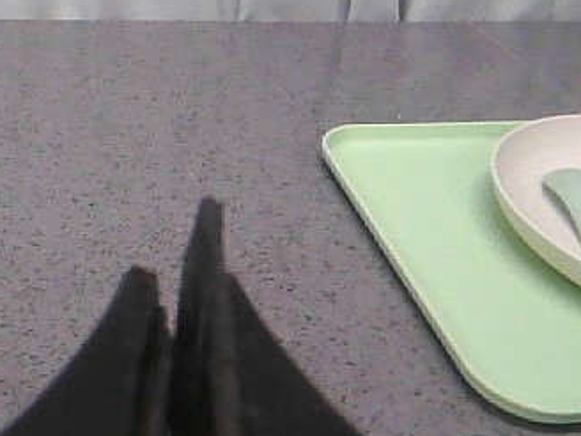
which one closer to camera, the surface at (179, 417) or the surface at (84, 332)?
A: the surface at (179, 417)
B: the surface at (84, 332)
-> A
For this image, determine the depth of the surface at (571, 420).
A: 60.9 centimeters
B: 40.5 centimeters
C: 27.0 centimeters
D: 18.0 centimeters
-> B
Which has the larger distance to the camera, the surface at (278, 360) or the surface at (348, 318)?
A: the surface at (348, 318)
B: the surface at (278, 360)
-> A
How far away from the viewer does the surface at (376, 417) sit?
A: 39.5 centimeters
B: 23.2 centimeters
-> A
